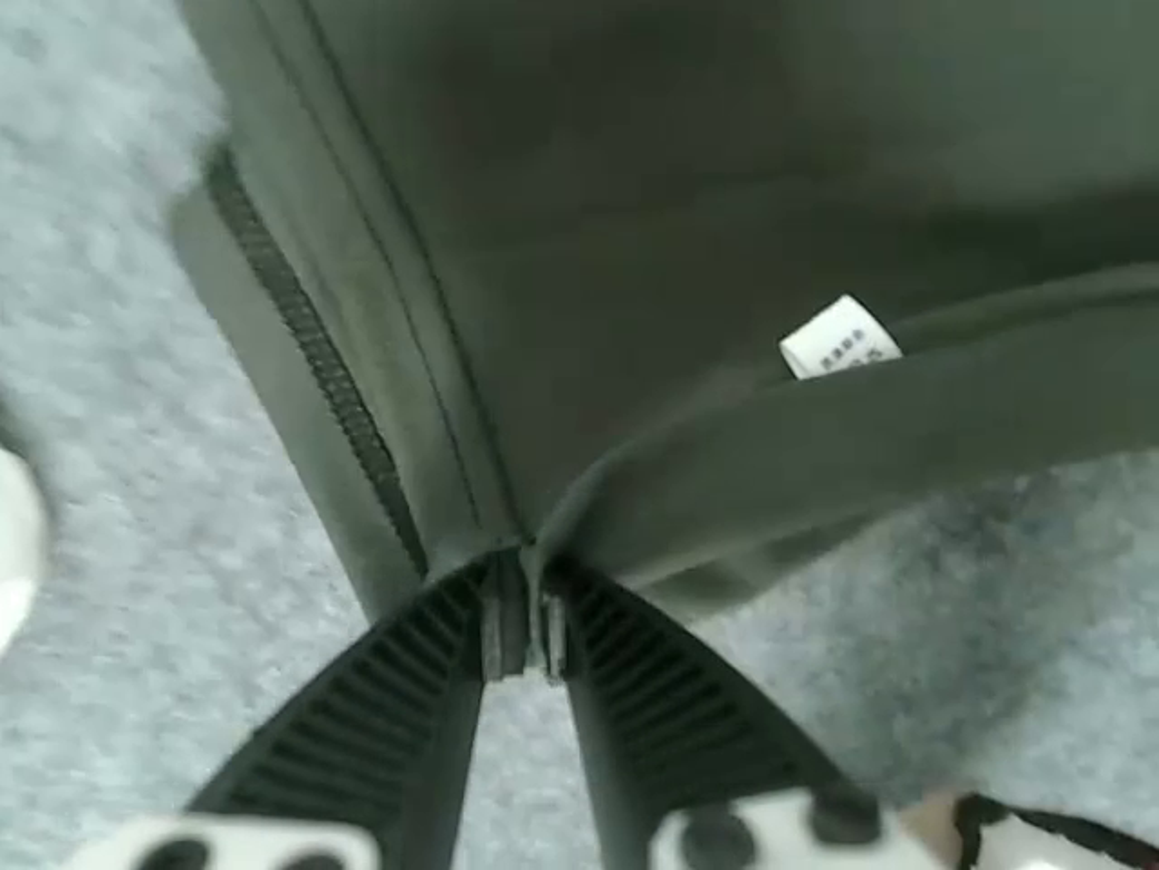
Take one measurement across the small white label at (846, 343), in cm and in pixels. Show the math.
Real size ≈ 1.9 cm
Endpoints: (796, 378), (878, 321)
Size in the image = √((878 - 796)² + (378 - 321)²) = 100 px
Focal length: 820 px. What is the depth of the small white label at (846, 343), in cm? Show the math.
Distance from the camera = focal length · real size / size in the image = 820 · 1.9 / 100 = 15.6 cm
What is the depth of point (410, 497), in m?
0.17
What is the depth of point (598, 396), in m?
0.17
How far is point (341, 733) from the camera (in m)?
0.09
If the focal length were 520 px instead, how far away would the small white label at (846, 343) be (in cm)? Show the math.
Distance from the camera = focal length · real size / size in the image = 520 · 1.9 / 100 = 9.9 cm
